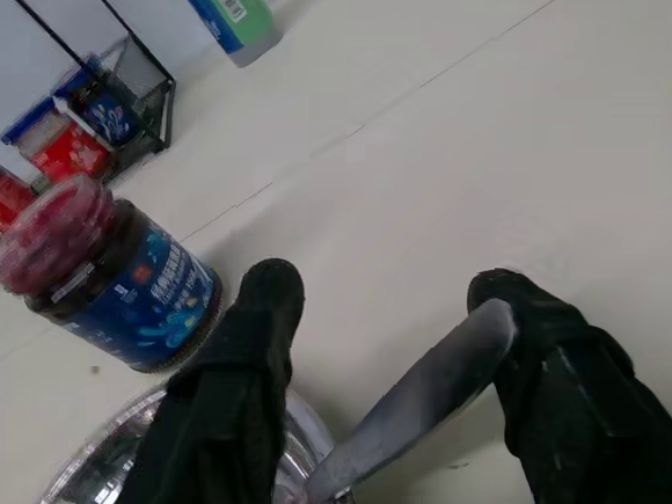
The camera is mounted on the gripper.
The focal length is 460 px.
between pixel (115, 238) and the spoon handle near (422, 401) which is further from camera
Reply in plain English.
It's pixel (115, 238).
Pixel (140, 260) is how far from the camera, in cm? Reply in plain English.
Pixel (140, 260) sits about 18.3 cm away.
Tell me the distance between the camera and pixel (5, 194). I need it in cm. Reply in plain English.
45.6 cm.
When you look at this photo, can you tell me which of the two, pixel (600, 334) or pixel (268, 238), is positioned farther away from the camera that took it? Reply in plain English.
Pixel (268, 238) is deeper.
Camera-to-pixel (344, 357) range, in cm? Reply in plain English.
I'd estimate 16.0 cm.
What's the 3D distance pixel (499, 219) to the spoon handle near (422, 401), in cm? Reply in plain English.
Close to 10.8 cm.
Give me the range from the camera to pixel (499, 219). I need it in cm. Reply in plain English.
The camera is 16.7 cm from pixel (499, 219).
